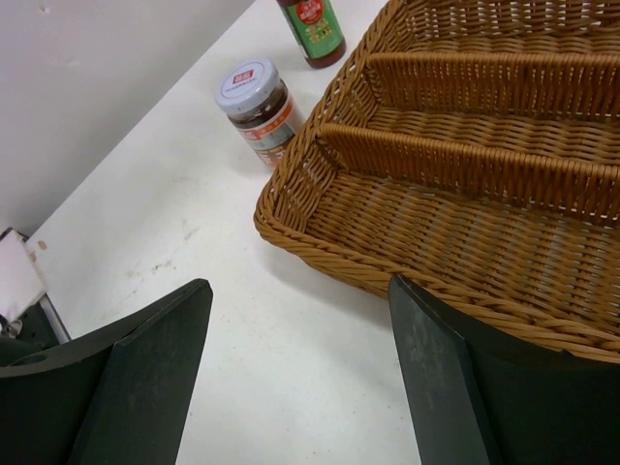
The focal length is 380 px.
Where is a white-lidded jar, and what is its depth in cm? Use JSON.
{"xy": [253, 96], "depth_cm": 32.3}
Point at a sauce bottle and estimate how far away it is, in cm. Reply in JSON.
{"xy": [311, 18], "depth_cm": 41.1}
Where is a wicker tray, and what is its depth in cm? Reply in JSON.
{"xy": [457, 171], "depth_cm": 26.6}
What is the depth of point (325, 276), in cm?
31.0
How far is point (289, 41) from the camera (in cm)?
52.8
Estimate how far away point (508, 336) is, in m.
0.085
